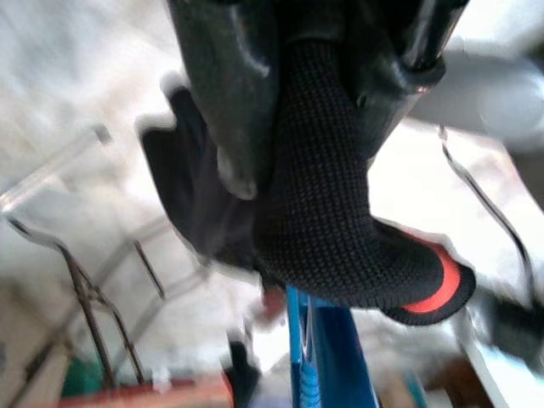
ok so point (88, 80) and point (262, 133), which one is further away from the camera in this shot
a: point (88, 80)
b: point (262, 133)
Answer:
a
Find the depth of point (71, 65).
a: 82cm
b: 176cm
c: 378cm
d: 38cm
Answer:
a
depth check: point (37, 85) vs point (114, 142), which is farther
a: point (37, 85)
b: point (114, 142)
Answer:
b
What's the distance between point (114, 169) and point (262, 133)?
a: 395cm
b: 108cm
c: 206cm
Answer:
b
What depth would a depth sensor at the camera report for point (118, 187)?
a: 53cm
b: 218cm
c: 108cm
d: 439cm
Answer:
c
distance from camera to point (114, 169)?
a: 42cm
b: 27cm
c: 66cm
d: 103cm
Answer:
d
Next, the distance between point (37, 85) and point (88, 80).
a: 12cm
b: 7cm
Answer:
a
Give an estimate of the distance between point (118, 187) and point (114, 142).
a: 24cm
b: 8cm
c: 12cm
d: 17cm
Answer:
d
